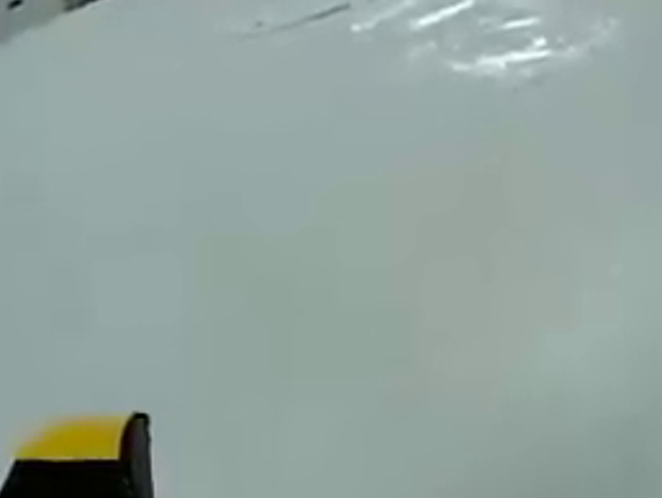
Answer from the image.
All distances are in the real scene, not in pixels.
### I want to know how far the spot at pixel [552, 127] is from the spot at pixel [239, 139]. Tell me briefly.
It comes to 22.0 cm.

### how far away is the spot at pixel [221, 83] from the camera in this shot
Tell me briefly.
Maybe 47.9 cm.

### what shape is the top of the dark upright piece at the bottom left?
rounded

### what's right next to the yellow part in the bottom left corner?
a dark, upright piece

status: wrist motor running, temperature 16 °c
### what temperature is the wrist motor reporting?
16 °c

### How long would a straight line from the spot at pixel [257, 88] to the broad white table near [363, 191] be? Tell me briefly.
It's about 19.1 cm.

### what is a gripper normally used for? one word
grasping

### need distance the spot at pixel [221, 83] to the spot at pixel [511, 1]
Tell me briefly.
My estimate is 31.4 cm.

